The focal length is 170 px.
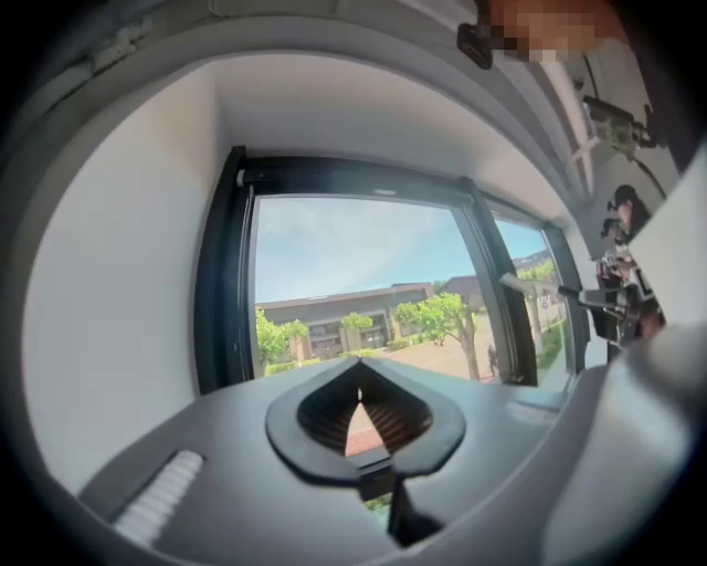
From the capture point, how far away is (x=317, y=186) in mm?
431

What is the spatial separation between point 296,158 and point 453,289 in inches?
28.23

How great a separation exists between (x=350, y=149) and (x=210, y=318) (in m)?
0.604

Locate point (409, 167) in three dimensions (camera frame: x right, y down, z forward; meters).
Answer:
(0.217, -0.442, 0.563)

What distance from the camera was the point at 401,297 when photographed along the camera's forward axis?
1.761 ft

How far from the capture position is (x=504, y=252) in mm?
519

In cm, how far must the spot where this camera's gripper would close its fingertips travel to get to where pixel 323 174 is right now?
48.0

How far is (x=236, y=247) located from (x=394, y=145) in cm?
57.2

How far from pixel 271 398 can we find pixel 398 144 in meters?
0.681

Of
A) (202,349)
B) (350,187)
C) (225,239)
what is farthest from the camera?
(350,187)

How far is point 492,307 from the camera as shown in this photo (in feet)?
1.755

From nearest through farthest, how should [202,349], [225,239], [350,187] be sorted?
1. [202,349]
2. [225,239]
3. [350,187]

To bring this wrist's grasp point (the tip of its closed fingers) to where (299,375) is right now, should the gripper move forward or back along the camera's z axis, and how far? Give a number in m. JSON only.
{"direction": "back", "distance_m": 0.029}

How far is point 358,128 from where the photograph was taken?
1.310 feet

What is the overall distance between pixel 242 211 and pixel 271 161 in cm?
20.9

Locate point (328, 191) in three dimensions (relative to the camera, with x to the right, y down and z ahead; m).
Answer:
(-0.072, -0.257, 0.449)

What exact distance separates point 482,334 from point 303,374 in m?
0.751

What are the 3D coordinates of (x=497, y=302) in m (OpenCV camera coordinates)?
(0.539, 0.082, 0.512)

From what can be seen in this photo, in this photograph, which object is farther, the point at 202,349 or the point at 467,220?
the point at 467,220

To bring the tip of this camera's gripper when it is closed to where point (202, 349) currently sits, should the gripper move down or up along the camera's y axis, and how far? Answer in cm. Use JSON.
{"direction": "down", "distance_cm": 7.1}

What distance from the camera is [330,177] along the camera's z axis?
42.7 cm

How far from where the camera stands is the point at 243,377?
0.274 m

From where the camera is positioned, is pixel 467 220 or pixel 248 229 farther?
pixel 467 220

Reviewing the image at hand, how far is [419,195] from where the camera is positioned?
0.527m

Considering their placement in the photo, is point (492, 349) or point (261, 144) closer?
point (261, 144)

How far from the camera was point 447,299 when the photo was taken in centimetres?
57.5

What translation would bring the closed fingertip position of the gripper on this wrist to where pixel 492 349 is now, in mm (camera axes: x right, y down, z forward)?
(566, 235, 439)
